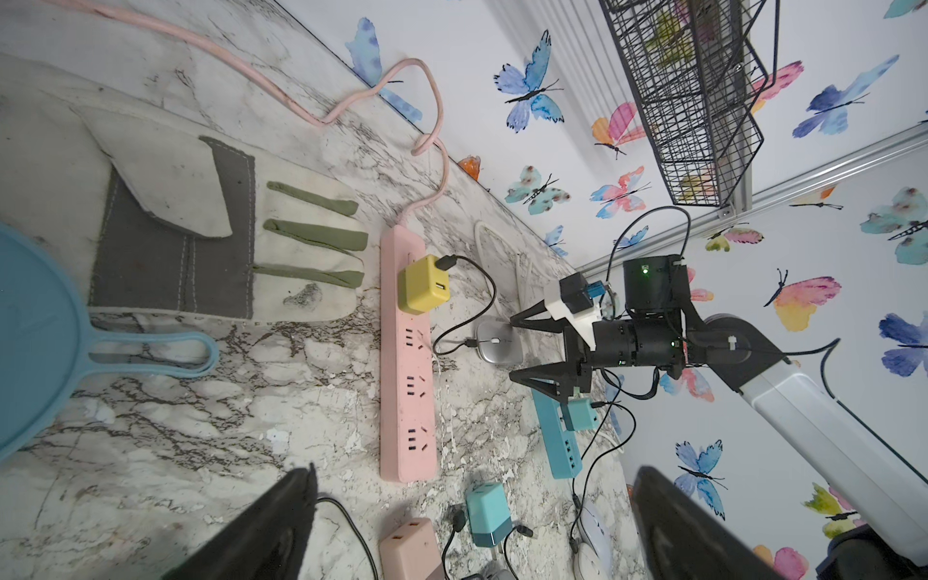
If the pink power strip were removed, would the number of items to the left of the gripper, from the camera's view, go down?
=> yes
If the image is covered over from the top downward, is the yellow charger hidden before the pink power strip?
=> yes
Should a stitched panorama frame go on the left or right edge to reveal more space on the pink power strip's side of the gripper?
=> left
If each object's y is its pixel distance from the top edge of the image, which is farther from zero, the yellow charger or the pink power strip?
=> the pink power strip
